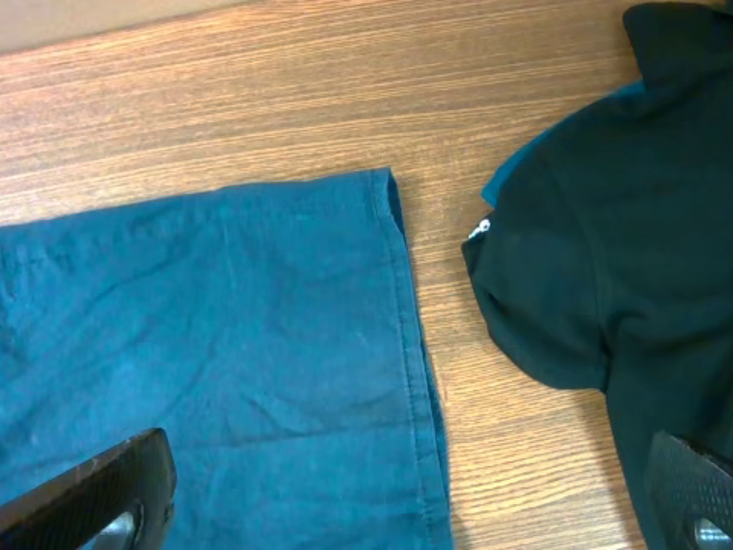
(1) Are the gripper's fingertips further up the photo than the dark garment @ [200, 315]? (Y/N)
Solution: N.
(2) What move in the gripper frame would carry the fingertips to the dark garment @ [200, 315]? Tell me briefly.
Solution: You'd move 5.6 in left, 3.3 in down and 7.9 in forward.
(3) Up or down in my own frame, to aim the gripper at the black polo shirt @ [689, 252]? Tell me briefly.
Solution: The gripper should go down.
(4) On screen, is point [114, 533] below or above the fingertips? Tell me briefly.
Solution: Point [114, 533] appears below the fingertips in the picture.
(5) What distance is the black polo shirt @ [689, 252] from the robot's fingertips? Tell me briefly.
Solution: 10.7 in in a straight line.
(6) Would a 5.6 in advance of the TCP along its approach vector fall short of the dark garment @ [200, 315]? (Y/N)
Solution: Y
